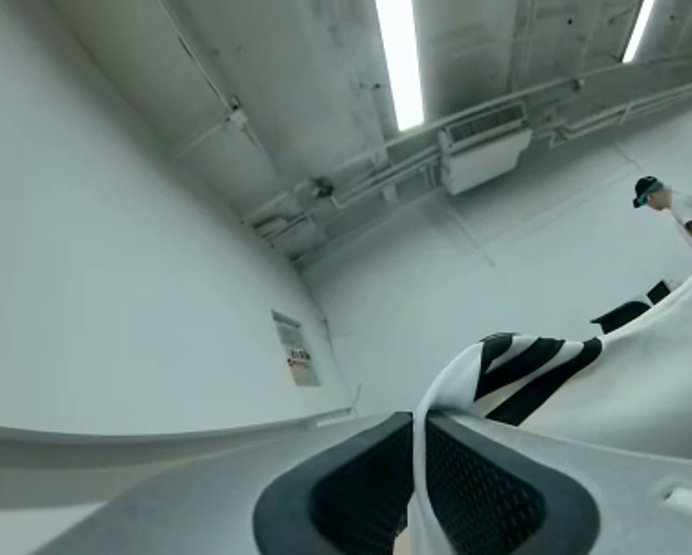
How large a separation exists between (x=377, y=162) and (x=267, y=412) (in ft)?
7.203

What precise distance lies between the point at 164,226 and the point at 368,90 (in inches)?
61.68

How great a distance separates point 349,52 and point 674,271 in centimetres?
393.1

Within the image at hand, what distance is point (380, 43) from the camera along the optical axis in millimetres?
1249

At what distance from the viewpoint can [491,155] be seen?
238.9 centimetres

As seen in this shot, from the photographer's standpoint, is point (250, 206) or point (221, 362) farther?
point (250, 206)

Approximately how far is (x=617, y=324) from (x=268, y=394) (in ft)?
5.708

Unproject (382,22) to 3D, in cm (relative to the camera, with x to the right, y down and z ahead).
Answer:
(11.2, -131.9, 113.6)

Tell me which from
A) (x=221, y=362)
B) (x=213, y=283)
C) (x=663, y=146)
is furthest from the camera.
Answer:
(x=663, y=146)

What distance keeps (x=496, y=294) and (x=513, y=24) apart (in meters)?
2.651

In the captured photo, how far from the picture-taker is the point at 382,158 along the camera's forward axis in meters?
2.470

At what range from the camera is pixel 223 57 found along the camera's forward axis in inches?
57.64

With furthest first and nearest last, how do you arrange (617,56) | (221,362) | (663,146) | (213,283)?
1. (663,146)
2. (617,56)
3. (213,283)
4. (221,362)

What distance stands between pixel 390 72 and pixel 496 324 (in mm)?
2240

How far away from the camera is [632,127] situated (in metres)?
2.517

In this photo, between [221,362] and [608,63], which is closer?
[221,362]

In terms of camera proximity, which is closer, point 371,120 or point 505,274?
point 371,120

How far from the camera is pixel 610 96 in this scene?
7.634ft

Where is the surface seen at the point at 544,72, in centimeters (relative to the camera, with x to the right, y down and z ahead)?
(213.4, -241.8, 219.6)

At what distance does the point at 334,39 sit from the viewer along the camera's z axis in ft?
4.781

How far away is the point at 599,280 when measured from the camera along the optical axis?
6.865ft

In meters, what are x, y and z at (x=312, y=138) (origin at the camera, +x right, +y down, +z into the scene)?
(-0.303, -1.114, 2.159)

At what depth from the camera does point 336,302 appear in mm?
2916
